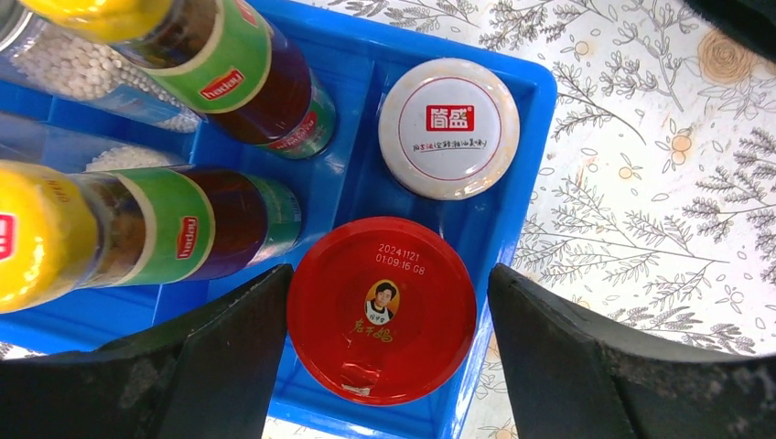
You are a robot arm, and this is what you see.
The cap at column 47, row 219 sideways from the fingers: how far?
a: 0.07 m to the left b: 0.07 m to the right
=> a
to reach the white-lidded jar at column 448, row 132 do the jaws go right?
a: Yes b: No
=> a
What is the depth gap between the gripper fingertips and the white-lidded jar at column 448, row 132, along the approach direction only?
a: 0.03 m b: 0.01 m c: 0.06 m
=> c
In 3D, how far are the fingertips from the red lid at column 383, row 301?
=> 0.02 m
